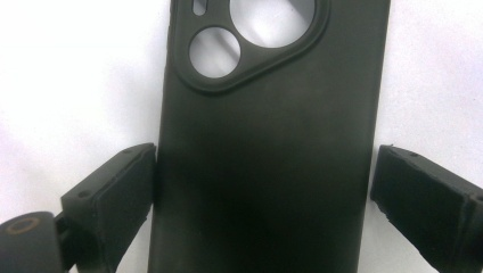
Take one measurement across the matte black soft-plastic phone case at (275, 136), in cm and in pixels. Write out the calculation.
True span ~ 7.0 cm
Endpoints: (162, 127), (372, 145)
Apparent span = sqrt((372 - 162)**2 + (145 - 127)**2) = 211 px
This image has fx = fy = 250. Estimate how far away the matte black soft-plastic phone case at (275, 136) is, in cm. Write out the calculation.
Depth = focal length * true span / apparent span = 250 * 7.0 / 211 = 8.3 cm
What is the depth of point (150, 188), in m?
0.081
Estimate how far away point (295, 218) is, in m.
0.081
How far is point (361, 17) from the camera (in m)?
0.088
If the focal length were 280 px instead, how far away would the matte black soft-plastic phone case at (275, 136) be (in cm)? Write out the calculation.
Depth = focal length * true span / apparent span = 280 * 7.0 / 211 = 9.3 cm
